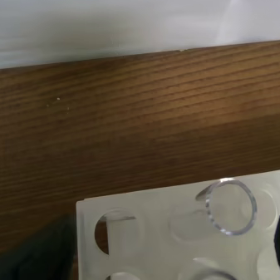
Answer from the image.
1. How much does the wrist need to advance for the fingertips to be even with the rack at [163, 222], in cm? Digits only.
1.2
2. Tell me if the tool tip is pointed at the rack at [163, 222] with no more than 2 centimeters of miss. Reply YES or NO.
YES
